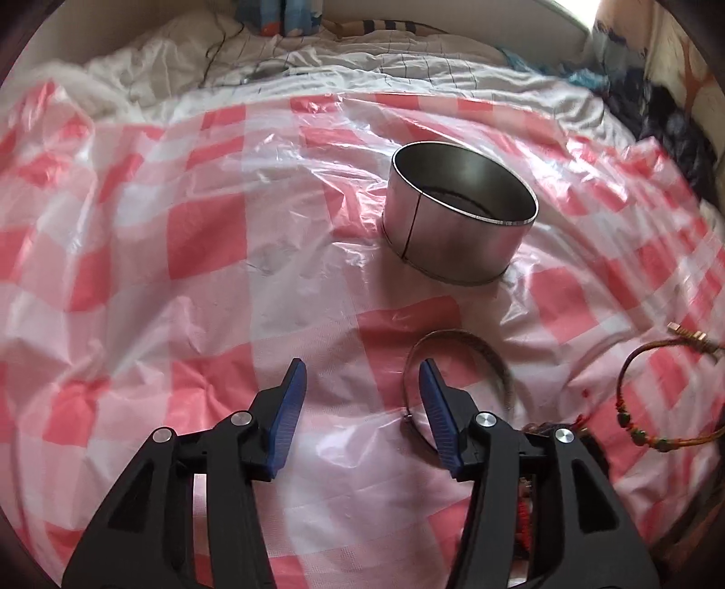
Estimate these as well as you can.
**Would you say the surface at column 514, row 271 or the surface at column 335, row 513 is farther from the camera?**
The surface at column 514, row 271

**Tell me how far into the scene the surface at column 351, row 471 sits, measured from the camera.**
102 mm

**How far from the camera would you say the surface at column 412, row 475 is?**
103 mm

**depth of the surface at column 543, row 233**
190 mm

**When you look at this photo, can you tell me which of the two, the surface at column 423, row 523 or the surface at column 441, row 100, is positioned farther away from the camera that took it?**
The surface at column 441, row 100

